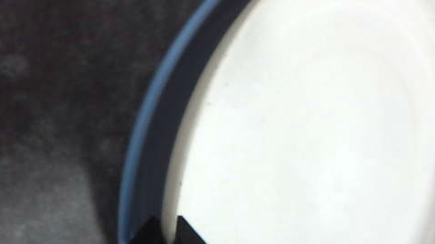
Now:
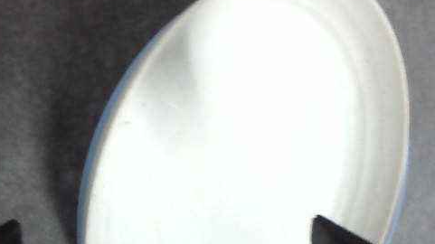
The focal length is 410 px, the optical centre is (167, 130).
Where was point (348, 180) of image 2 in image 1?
[401, 176]
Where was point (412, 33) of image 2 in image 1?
out of view
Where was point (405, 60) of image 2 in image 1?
out of view
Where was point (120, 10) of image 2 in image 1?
out of view
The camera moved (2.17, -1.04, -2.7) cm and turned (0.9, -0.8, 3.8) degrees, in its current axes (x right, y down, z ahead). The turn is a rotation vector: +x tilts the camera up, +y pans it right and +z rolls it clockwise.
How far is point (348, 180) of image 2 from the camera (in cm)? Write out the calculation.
Same point in image 1: (401, 176)
Lens distortion: small
Without the rotation = (401, 176) rotated by (-0.9, 0.8, -3.8) degrees = (412, 167)
Parallax in x = 412 - 348 = 64 px
Pixels from centre = 412 - 167 = 245 px
Depth = (focal length * move right - pixels from centre * move ahead) / parallax = (410 * 2.17 - 245 * (-2.7)) / 64 = (889.7 - (-661.5)) / 64 = 1551.2 / 64 = 24.2 cm
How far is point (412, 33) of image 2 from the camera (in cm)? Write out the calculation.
Same point in image 1: out of view, so can't triangulate
Estimated depth ≈ 27.7 cm
